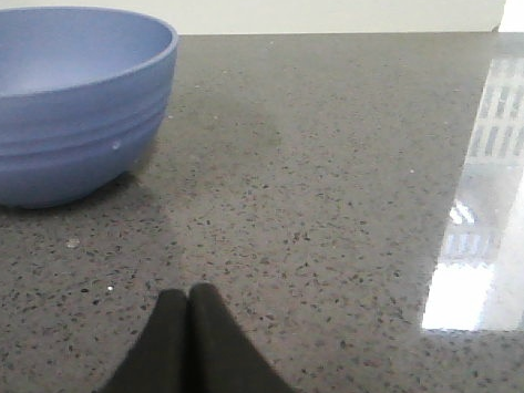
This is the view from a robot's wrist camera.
(1) side-to-side offset of the bowl at (14,104) from fingertips
I need it in millimetres.
Solution: left: 64 millimetres
(2) how far is the bowl at (14,104) in front of gripper along the direction its pointing
I need it in millimetres.
Solution: around 99 millimetres
